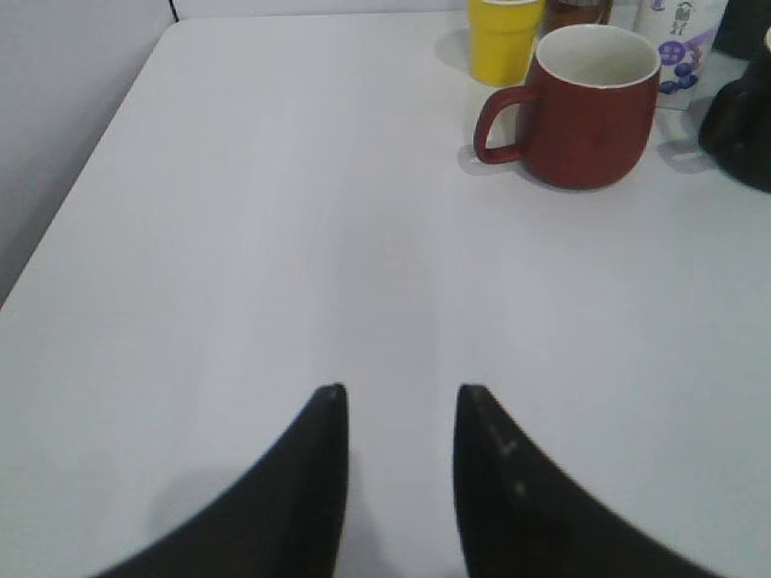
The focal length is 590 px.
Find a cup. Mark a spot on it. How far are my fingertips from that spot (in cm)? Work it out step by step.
Where the fingertips would meet: pixel (396, 425), depth ~ 12.0 cm
Cup: pixel (587, 96), depth ~ 36.6 cm
Forward = object depth - fingertip depth = 36.6 - 12.0 = 24.6 cm
Right of the fingertips ~ 12.1 cm
Down from the fingertips ~ -13.7 cm
Distance = sqrt(forward**2 + right**2 + down**2) = sqrt(24.6**2 + 12.1**2 + (-13.7)**2) = 30.6 cm
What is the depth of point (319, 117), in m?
0.49
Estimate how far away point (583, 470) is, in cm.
28.3
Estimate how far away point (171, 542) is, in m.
0.07
